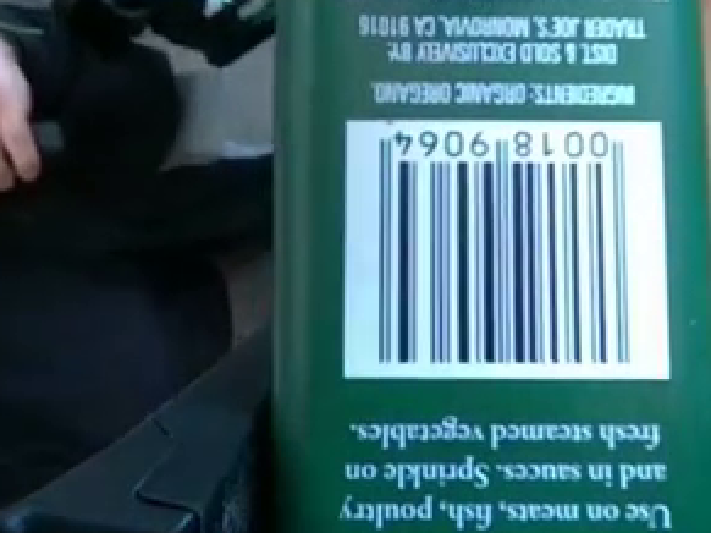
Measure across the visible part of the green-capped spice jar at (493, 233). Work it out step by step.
Actual size ≈ 4.2 cm
Endpoints: (277, 233), (709, 233)
Size in the image = 709 - 277 = 432 px
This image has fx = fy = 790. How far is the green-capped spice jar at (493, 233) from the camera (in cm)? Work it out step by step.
Depth = focal length · actual size / size in the image = 790 · 4.2 / 432 = 7.7 cm
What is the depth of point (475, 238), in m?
0.08
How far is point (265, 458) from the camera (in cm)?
7.4
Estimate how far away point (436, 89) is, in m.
0.08
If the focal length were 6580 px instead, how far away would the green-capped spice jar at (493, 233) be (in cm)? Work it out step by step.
Depth = focal length · actual size / size in the image = 6580 · 4.2 / 432 = 64.0 cm
